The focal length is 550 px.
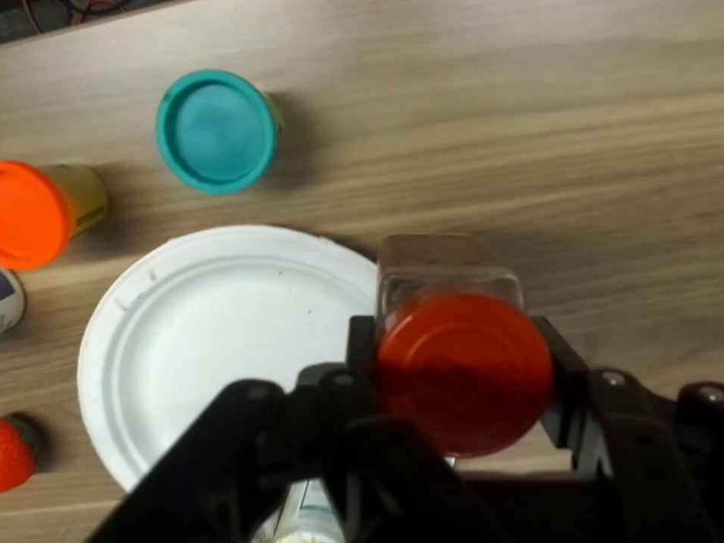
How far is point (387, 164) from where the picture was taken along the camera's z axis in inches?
11.06

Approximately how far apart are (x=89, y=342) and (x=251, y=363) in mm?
89

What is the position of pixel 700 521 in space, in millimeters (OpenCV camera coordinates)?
(46, 34, 76)

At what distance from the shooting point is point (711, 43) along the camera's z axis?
0.829 ft

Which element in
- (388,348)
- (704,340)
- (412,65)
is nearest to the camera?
(388,348)

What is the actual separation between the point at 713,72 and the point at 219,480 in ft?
0.908

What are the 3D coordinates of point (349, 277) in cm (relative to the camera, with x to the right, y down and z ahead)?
(-0.6, 0.3, 28.1)

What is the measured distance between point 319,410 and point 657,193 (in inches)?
9.02

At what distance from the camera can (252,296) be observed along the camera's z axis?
307mm

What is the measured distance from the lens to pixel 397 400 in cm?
13.5

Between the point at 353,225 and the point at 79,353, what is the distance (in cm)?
18.6

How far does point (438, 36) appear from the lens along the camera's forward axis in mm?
260

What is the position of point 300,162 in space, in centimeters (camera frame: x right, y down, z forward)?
(-3.2, -5.6, 28.4)

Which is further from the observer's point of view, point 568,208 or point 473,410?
point 568,208

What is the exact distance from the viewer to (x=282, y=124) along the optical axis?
0.886ft

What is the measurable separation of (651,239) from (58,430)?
1.202 ft

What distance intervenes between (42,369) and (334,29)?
264 mm

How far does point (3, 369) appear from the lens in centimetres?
33.8

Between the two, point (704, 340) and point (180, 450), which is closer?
point (180, 450)

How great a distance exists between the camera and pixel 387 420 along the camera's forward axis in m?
0.102

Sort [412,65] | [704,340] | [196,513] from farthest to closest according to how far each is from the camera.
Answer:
1. [704,340]
2. [412,65]
3. [196,513]

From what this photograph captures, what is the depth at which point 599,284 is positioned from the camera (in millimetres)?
293

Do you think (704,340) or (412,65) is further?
(704,340)
